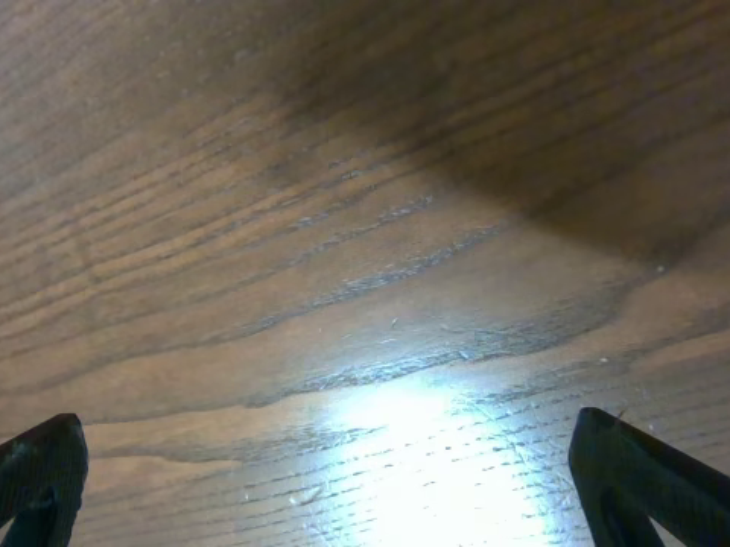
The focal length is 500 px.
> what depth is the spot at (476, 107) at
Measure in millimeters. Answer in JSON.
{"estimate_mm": 148}
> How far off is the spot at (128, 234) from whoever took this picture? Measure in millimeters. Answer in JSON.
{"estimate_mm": 178}
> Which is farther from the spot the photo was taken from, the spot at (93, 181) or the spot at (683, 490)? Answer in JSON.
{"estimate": "spot at (93, 181)"}
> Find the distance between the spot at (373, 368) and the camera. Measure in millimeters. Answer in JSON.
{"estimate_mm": 168}
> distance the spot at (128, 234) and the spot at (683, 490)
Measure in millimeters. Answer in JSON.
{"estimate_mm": 175}
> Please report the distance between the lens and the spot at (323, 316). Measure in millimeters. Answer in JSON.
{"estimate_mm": 168}
